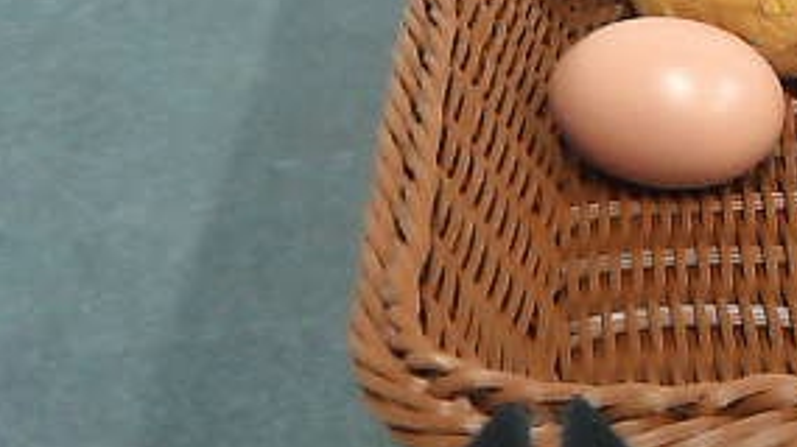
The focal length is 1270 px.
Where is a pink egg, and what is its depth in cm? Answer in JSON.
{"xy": [672, 104], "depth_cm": 30.8}
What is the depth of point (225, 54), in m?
0.43
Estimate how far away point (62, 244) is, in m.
0.35
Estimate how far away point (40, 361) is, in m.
0.31
